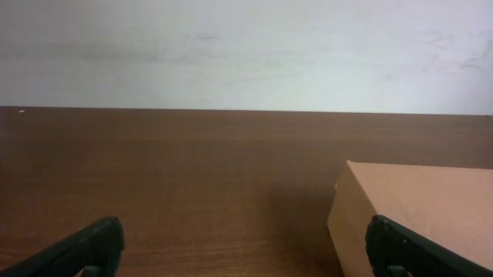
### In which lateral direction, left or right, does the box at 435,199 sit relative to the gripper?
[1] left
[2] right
[2] right

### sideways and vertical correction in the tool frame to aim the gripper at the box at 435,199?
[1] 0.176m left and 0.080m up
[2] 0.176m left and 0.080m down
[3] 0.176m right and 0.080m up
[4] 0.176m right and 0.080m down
[4] 0.176m right and 0.080m down

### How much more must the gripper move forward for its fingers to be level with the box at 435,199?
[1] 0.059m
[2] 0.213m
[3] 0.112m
[3] 0.112m

